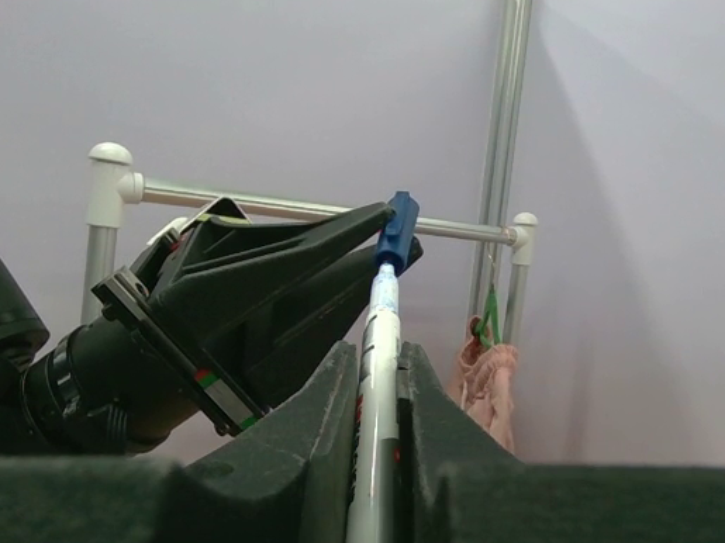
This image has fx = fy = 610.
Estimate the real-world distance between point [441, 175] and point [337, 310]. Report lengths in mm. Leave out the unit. 660
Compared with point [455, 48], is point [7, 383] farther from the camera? no
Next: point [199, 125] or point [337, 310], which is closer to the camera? point [337, 310]
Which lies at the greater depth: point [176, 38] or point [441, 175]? point [441, 175]
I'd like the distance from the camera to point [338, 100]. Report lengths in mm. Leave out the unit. 758
